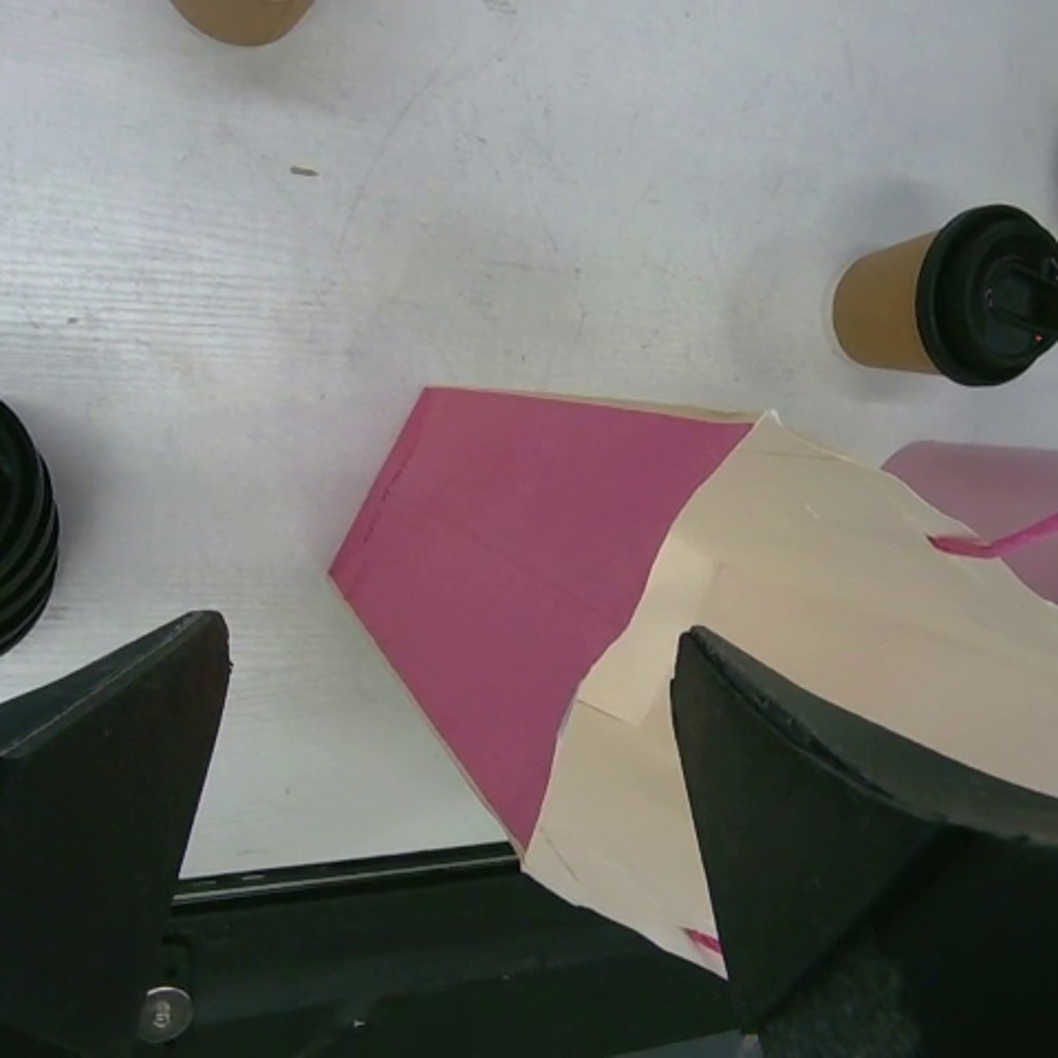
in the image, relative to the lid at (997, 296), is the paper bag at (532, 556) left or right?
Left
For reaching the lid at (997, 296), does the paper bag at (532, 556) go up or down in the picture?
Up
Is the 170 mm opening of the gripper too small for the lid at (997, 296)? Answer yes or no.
No
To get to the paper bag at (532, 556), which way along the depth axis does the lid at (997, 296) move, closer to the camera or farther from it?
Closer
